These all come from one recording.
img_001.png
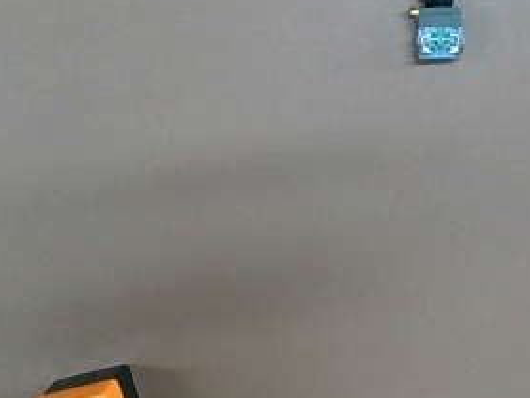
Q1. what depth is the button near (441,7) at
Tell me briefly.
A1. The depth is 55.3 centimetres.

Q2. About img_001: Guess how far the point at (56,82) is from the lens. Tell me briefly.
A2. Roughly 61.7 centimetres from the viewpoint.

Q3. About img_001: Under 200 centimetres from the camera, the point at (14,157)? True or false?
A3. True

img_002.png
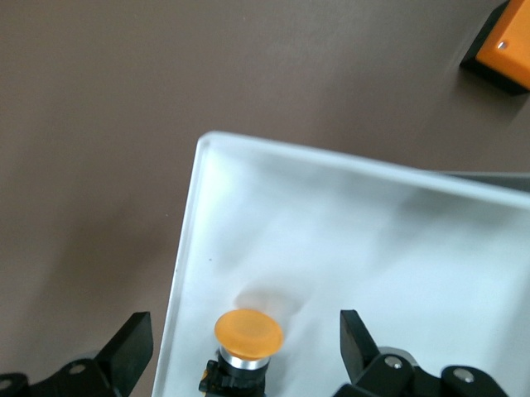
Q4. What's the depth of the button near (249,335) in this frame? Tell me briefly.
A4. Approximately 17.3 centimetres.

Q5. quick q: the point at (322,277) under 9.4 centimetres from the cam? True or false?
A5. False

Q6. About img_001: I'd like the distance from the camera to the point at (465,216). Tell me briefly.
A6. That's 59.5 centimetres.

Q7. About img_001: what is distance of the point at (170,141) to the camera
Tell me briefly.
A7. 61.4 centimetres from the camera.

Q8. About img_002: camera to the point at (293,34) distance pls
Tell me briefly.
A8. It's 37.2 centimetres away.

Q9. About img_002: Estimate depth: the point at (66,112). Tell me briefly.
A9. Its depth is about 39.3 centimetres.

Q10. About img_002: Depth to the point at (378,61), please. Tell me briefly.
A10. 37.1 centimetres, roughly.

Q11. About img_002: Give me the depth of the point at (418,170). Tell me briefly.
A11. Roughly 38.0 centimetres.

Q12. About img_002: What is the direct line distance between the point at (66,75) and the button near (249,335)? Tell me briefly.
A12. Straight line: 39.0 centimetres.

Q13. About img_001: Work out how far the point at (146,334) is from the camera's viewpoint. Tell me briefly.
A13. It's 65.0 centimetres away.

